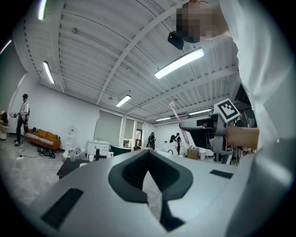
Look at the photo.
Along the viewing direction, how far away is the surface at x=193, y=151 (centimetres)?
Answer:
327.9 centimetres.
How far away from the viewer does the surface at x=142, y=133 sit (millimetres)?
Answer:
About 5353 millimetres from the camera.
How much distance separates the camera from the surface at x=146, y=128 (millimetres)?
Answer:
The surface at x=146, y=128 sits about 5620 millimetres away.
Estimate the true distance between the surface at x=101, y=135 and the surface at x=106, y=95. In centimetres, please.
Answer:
I get 218.3 centimetres.
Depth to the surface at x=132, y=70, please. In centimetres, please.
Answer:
Around 175.2 centimetres.
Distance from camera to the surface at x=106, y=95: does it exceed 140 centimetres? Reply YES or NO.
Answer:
YES.
